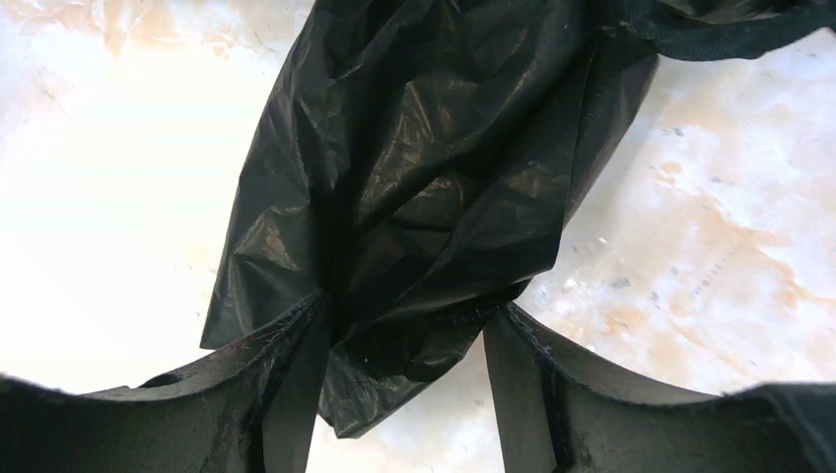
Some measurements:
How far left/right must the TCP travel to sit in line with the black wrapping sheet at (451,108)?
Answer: right: 1.3 cm
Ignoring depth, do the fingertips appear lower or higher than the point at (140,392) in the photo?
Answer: higher
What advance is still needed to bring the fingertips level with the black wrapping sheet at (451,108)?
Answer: 1.8 cm
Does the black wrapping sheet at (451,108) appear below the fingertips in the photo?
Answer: no
